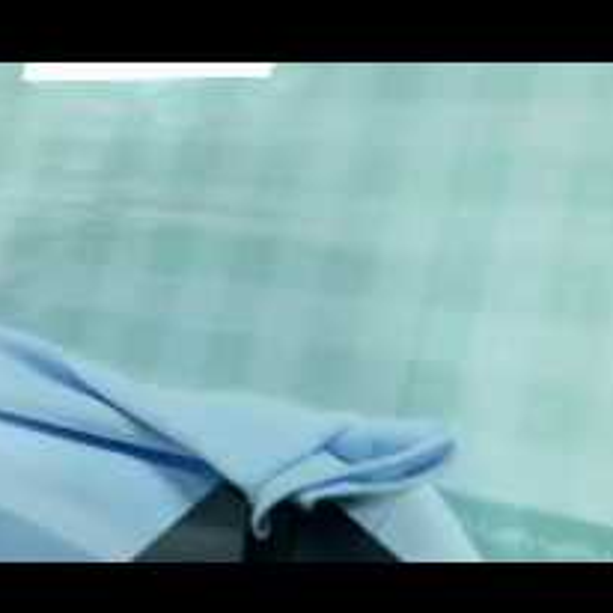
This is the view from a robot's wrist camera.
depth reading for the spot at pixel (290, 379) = 50 cm
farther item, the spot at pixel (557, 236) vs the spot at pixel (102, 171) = the spot at pixel (102, 171)
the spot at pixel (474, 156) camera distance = 51 cm
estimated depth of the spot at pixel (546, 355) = 46 cm
